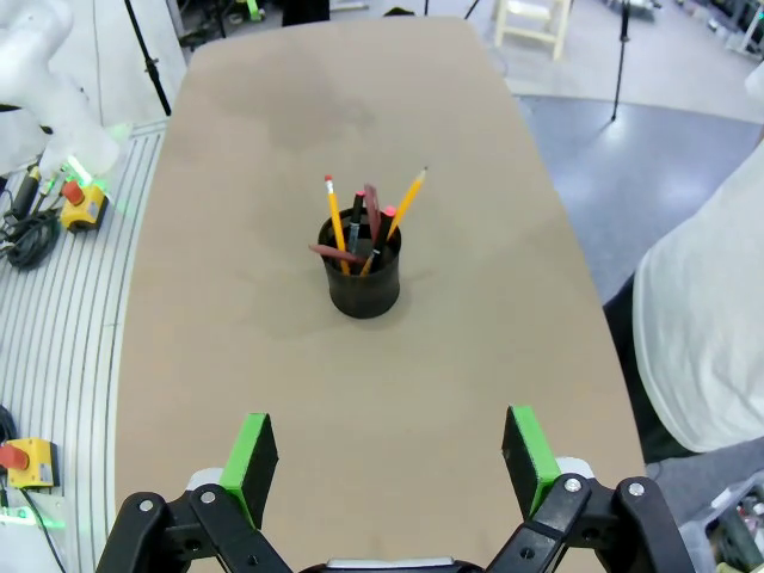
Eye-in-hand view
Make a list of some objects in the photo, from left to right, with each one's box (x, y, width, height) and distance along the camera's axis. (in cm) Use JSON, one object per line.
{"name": "yellow emergency stop box", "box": [6, 438, 51, 50], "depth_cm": 47.0}
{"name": "yellow emergency stop box", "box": [60, 185, 47, 48], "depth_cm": 69.0}
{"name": "black tripod stand", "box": [125, 0, 46, 116], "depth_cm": 93.9}
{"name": "black pencil cup", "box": [318, 209, 83, 110], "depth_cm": 44.8}
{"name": "yellow pencil", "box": [325, 175, 25, 100], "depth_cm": 42.2}
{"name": "black marker", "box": [349, 190, 16, 64], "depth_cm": 41.9}
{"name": "black marker", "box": [361, 207, 35, 69], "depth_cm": 41.4}
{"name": "dark red pen", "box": [364, 184, 16, 60], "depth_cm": 41.7}
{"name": "clear plastic bin", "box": [679, 470, 85, 103], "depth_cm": 98.3}

